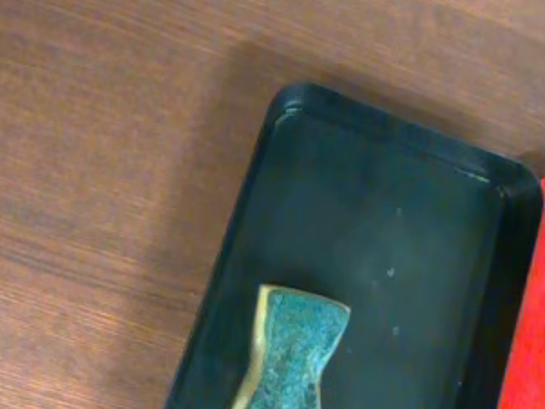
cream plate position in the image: not visible
depth at the black tray at (390, 230) (cm): 39.9
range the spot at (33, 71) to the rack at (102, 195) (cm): no rack in this image
